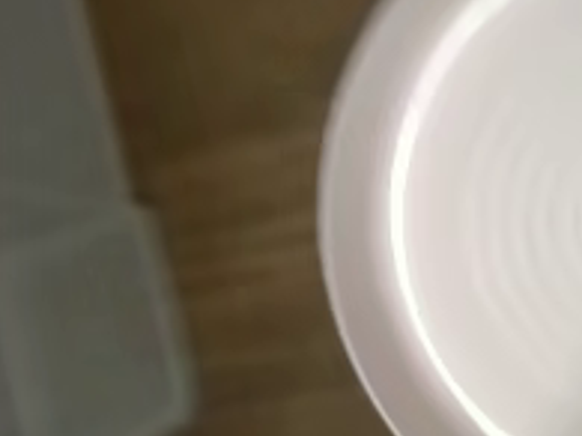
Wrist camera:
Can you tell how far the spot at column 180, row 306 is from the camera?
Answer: 331mm or so.
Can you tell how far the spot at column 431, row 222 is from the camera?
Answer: 281mm or so.
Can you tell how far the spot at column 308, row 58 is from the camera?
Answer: 307mm or so.
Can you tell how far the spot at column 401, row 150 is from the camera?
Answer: 283mm or so.
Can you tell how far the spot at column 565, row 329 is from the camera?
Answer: 262mm or so.
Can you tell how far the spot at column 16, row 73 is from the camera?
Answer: 368mm or so.
